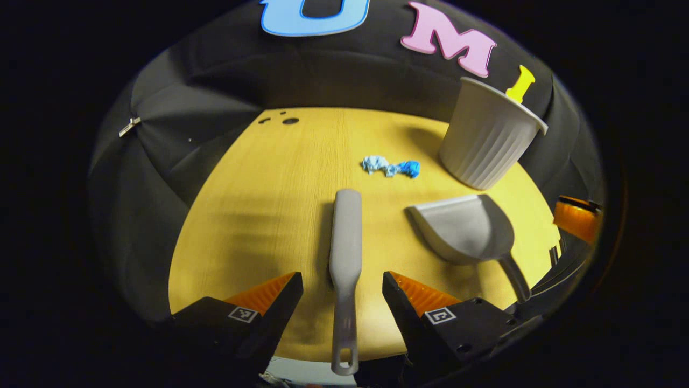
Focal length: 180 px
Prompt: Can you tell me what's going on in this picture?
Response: A gripper hovers over a yellowish wooden tabletop holding a grey brush, a dustpan, a bin and some crumpled blue bits, with colourful letters on a dark backdrop behind.

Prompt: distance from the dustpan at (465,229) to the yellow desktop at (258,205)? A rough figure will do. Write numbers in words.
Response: thirty-seven centimetres

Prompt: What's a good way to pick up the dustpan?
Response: Grip it by its handle, keeping the pan level.

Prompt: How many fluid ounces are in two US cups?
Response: Two US cups hold 16 fluid ounces.

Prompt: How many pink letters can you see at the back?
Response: There is one pink letter.

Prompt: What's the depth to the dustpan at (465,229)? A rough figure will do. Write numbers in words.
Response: twenty-five centimetres

